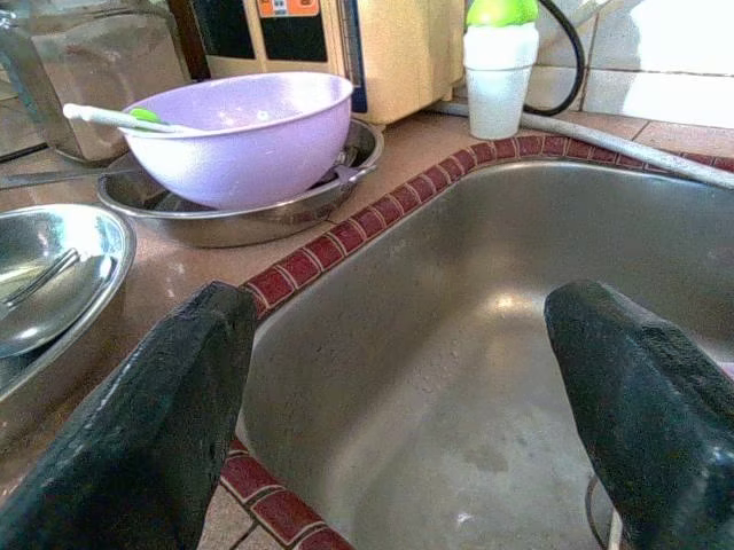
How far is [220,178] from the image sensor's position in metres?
0.24

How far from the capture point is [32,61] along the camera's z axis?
13.43 inches

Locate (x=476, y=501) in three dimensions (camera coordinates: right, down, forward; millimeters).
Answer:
(66, 138, 273)

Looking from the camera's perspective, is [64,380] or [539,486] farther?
[539,486]

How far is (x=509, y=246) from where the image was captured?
346 mm

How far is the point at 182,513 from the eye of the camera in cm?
6.6

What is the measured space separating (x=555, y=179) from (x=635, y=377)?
28.3 centimetres

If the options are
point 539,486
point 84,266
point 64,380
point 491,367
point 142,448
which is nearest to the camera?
point 142,448

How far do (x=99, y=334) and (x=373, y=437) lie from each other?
7.17 inches

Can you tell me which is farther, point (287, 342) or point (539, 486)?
point (539, 486)

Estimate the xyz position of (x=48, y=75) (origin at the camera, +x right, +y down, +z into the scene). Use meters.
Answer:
(-0.232, -0.142, 0.337)

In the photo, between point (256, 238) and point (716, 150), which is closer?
point (256, 238)

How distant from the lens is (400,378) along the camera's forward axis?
31.6 cm

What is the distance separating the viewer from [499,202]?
33.2 cm

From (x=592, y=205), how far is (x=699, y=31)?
5.49 inches

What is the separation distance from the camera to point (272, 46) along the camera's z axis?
0.36m

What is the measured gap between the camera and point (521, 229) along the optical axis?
1.117 feet

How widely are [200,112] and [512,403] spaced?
29.3cm

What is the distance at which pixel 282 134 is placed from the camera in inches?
9.06

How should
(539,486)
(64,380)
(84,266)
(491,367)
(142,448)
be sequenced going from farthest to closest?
(491,367), (539,486), (84,266), (64,380), (142,448)

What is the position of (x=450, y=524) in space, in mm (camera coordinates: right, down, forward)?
(49, 148, 266)

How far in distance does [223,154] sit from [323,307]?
0.09 metres

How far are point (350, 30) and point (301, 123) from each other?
121 mm
